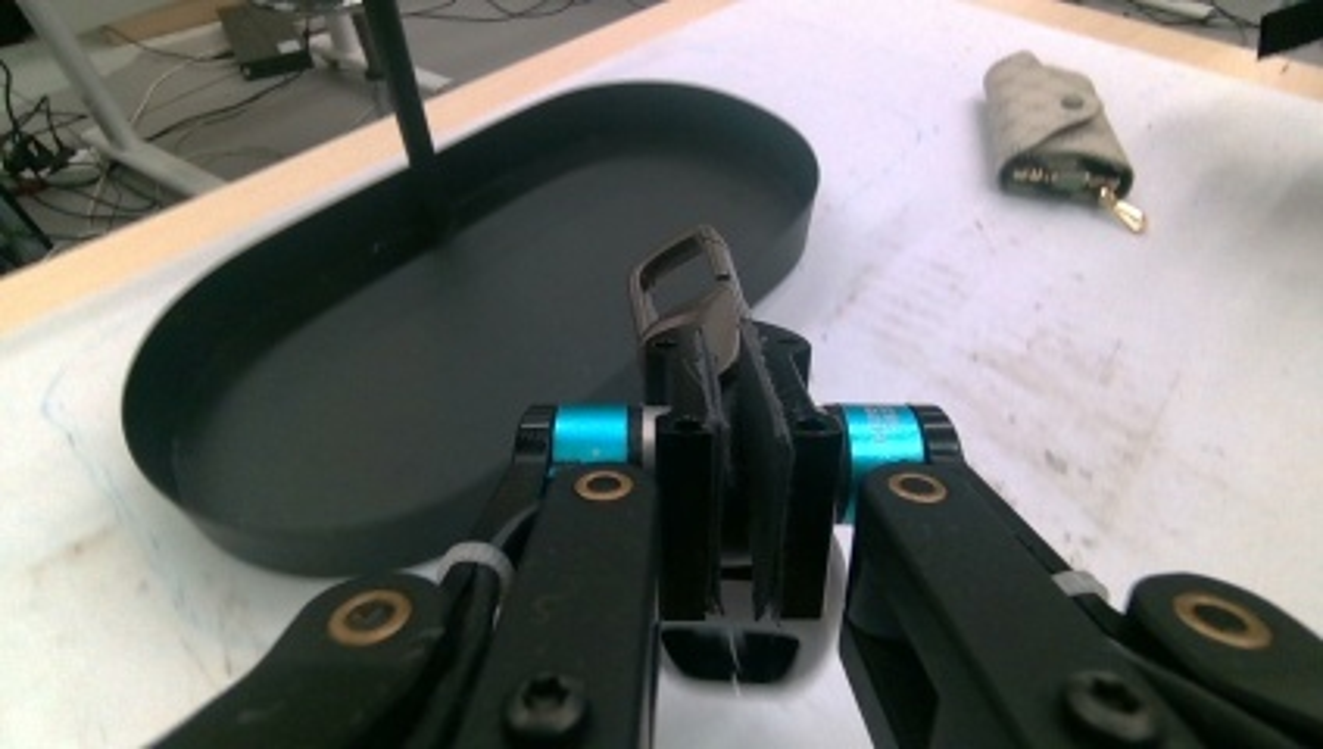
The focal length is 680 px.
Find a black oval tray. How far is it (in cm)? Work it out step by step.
Pixel: (469, 329)
Opposite edges: (194, 514), (729, 98)
Span in the image = √((729 − 194)² + (514 − 98)²) = 678 px
Real span ≈ 29.6 cm
Depth = focal length × real span / span in the image = 680 × 29.6 / 678 = 29.7 cm
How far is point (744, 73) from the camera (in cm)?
46.6
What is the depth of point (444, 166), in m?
0.31
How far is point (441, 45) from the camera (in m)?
1.99
